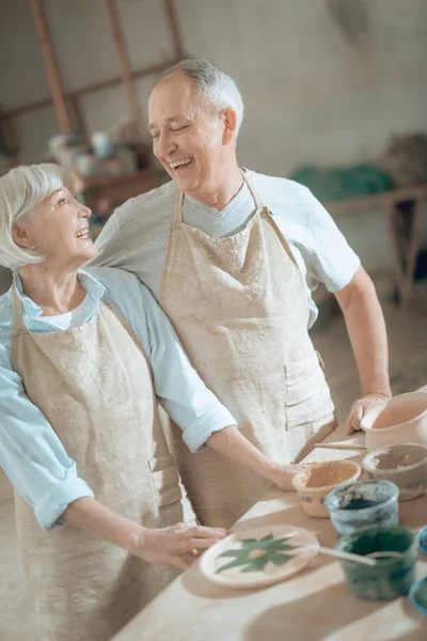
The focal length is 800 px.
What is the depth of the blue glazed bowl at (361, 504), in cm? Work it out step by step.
Endpoints: (324, 503), (398, 503)
Actual size ≈ 14.4 cm
Apparent size = 398 − 324 = 74 px
Depth = focal length × actual size ÷ apparent size = 800 × 14.4 ÷ 74 = 155.7 cm
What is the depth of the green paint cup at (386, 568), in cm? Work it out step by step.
Endpoints: (336, 547), (417, 547)
Actual size ≈ 13.5 cm
Apparent size = 417 − 336 = 81 px
Depth = focal length × actual size ÷ apparent size = 800 × 13.5 ÷ 81 = 133.3 cm
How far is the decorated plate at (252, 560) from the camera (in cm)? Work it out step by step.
Endpoints: (198, 567), (319, 547)
Actual size ≈ 24.0 cm
Apparent size = √((319 − 198)² + (567 − 547)²) = 123 px
Depth = focal length × actual size ÷ apparent size = 800 × 24.0 ÷ 123 = 156.1 cm
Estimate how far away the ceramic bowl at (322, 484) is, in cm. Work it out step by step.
Endpoints: (292, 479), (357, 479)
Actual size ≈ 14.7 cm
Apparent size = 357 − 292 = 65 px
Depth = focal length × actual size ÷ apparent size = 800 × 14.7 ÷ 65 = 180.9 cm
